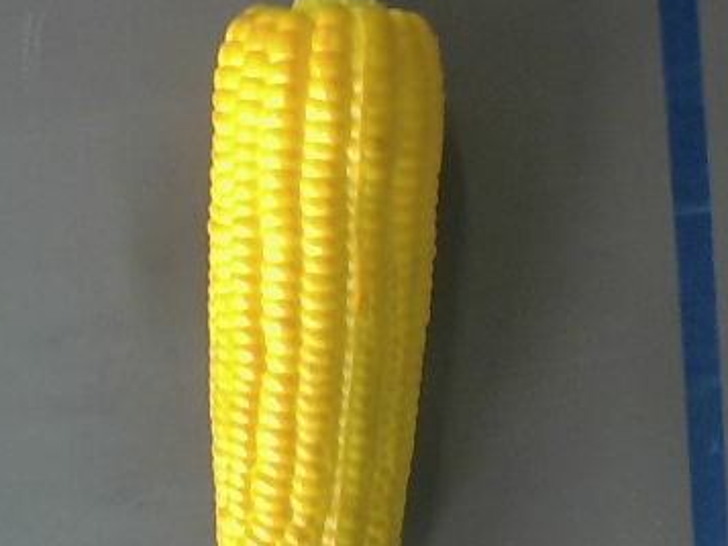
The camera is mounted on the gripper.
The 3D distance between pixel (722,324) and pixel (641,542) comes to 63 mm.
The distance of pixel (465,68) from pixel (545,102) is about 22 mm.
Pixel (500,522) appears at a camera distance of 257 mm.
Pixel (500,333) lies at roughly 247 mm from the camera.
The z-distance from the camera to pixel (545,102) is 238 mm.
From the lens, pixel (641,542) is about 262 mm away.
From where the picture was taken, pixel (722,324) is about 253 mm away.
